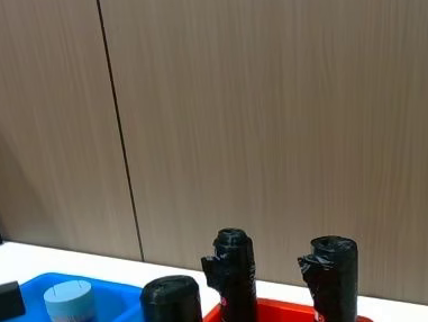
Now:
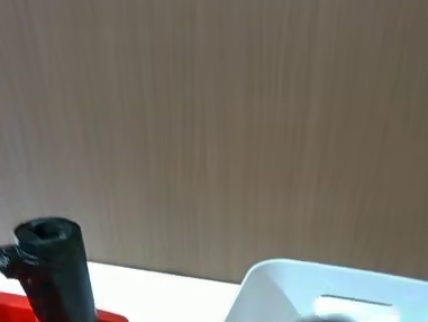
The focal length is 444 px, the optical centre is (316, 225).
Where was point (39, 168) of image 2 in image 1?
[272, 209]
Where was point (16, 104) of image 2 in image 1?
[261, 160]
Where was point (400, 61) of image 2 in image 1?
out of view
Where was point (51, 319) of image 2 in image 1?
[331, 312]
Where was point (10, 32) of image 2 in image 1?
[265, 108]
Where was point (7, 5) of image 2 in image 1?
[266, 89]
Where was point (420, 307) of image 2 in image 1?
out of view
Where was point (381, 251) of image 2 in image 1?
out of view
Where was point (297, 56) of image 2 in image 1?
out of view
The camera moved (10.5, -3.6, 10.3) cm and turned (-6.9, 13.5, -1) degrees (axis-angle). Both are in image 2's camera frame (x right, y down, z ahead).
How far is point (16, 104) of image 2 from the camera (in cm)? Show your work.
In image 1: (261, 160)
Lens distortion: too large to triangulate
Depth by eye ≈ 47.0 cm
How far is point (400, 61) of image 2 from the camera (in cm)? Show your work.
In image 1: out of view, so can't triangulate
Depth by eye ≈ 40.7 cm
